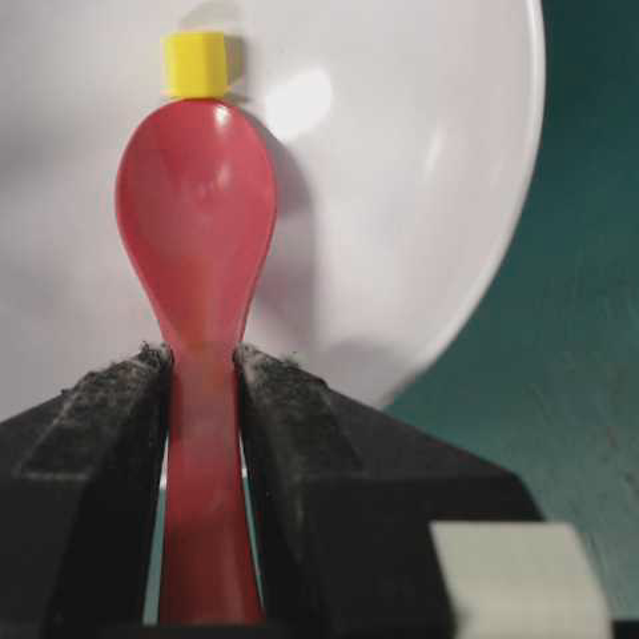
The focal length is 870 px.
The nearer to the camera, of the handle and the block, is the handle.
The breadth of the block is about 14mm.
